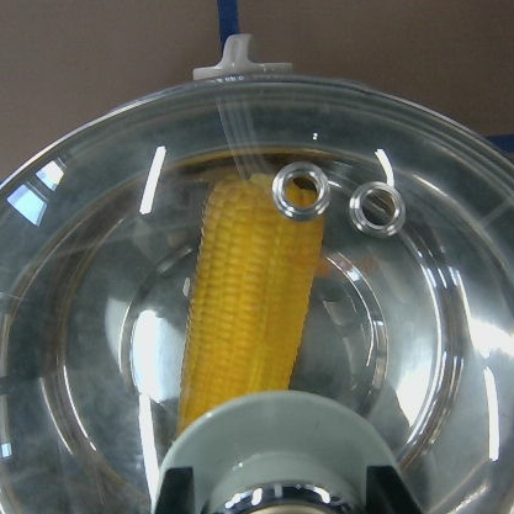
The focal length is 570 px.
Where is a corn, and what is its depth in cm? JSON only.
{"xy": [257, 255], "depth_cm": 22.4}
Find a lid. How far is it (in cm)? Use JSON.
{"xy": [465, 327], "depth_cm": 25.1}
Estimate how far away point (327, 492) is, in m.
0.135
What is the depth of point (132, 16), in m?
0.288
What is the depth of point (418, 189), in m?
0.200
